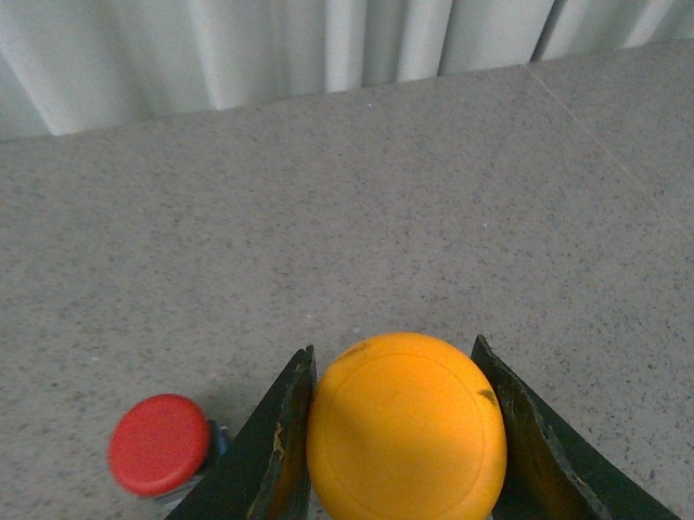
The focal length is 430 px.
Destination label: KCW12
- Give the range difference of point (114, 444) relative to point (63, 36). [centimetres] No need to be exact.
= -16
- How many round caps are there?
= Two round caps
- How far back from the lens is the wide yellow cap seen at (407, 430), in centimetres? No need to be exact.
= 8
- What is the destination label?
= The destination label is KCW12.
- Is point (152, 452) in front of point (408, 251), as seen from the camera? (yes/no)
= yes
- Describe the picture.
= Dark gripper fingers are around an object with a round orange cap, beside a smaller red-capped object on a speckled grey surface with a pale, ridged backdrop behind.
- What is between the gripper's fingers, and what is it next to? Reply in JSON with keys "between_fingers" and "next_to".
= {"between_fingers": "orange round cap", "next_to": "red round cap"}
